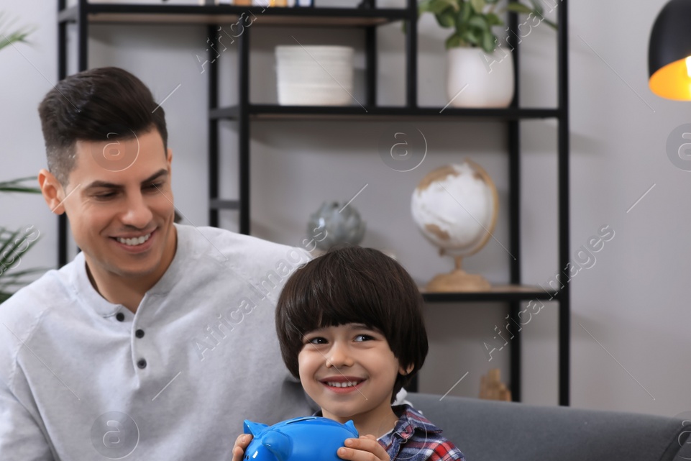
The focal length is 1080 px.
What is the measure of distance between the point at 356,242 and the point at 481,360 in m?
0.55

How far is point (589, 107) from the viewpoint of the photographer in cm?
314

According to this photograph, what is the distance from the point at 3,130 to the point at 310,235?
2.71ft

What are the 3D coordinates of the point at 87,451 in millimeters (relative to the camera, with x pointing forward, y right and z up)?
(1583, -386, -330)

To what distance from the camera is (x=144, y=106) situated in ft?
5.36

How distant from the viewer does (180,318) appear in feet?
5.43

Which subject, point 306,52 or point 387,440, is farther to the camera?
point 306,52

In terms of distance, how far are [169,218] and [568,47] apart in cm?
172

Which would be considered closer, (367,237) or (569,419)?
(569,419)

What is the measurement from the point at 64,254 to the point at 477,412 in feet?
4.37

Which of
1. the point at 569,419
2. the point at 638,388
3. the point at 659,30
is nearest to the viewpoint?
the point at 569,419

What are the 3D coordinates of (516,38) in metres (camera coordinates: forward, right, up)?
(3.03, 0.46, 0.52)

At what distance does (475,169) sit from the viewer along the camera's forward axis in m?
2.81

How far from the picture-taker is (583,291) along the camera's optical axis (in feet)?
10.3

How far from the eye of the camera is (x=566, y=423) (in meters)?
1.62

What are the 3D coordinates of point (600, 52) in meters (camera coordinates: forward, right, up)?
(3.15, 0.71, 0.50)

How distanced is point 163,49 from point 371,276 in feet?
5.61

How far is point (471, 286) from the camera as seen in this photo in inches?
111

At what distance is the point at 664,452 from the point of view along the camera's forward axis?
4.94 feet

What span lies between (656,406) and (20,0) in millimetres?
2096

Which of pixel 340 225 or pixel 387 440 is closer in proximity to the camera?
pixel 387 440

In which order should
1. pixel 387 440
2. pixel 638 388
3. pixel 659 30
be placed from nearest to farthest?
pixel 387 440 < pixel 659 30 < pixel 638 388

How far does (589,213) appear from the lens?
3135mm
